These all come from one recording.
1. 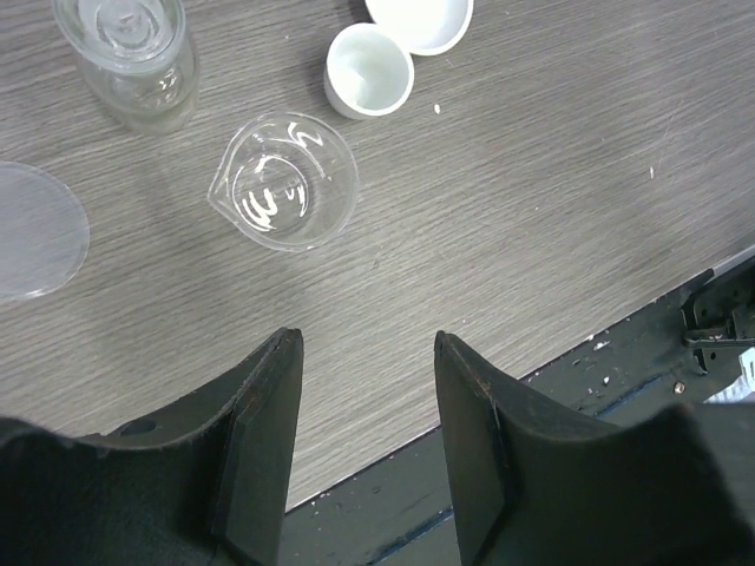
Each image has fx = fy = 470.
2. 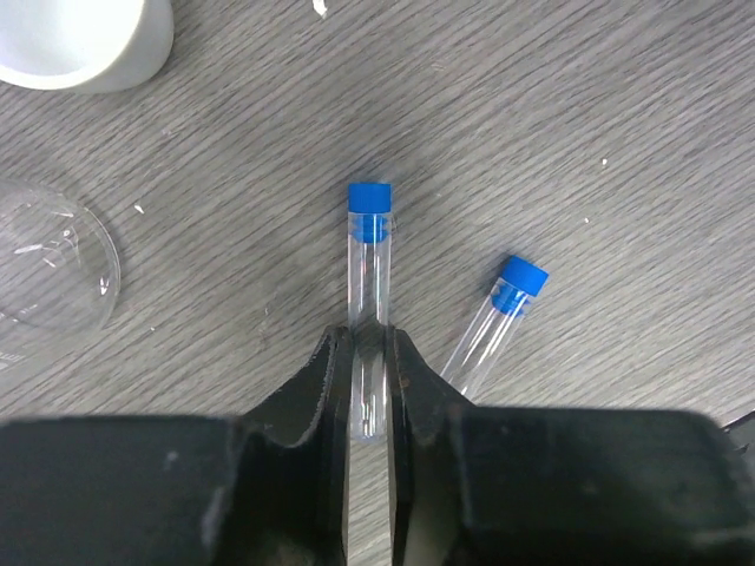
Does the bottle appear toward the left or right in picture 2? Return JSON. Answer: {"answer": "right"}
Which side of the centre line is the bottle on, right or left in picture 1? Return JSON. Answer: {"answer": "left"}
